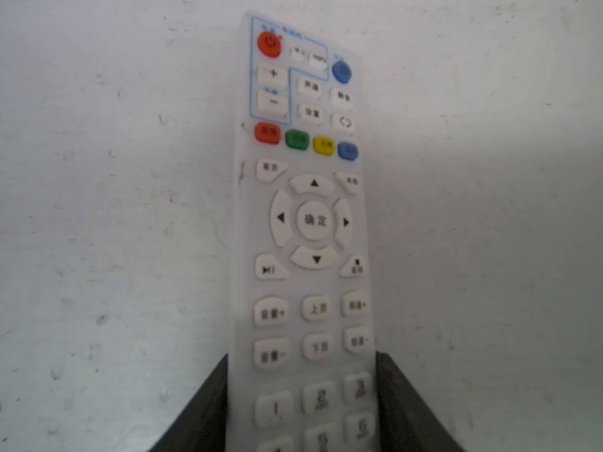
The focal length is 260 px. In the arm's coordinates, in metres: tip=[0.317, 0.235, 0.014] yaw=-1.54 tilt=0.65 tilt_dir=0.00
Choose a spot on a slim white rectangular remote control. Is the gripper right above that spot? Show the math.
Slim white rectangular remote control: at (302, 393)
Where the gripper would land: (304, 366)
Offset right in the image ≈ -0.001 m
Offset up in the image ≈ 0.000 m
Image right, in the arm's axes = (cos(yaw), sin(yaw)) = (cos(-1.54), sin(-1.54)) = (0.031, -1.000)
Image up, in the arm's axes = (-sin(yaw), cos(yaw)) = (1.000, 0.031)
Move = offset right × image right + offset up × image up = -0.001 × (0.031, -1.000) + 0.000 × (1.000, 0.031) = (0.000, 0.001) m
Target = tip + move = (0.317, 0.235) + (0.000, 0.001) = (0.317, 0.236) m
Length of the move = √(0.000² + 0.001²) = 0.001 m
Lined up (within 0.02 m)? 0.001 < 0.02, so yes
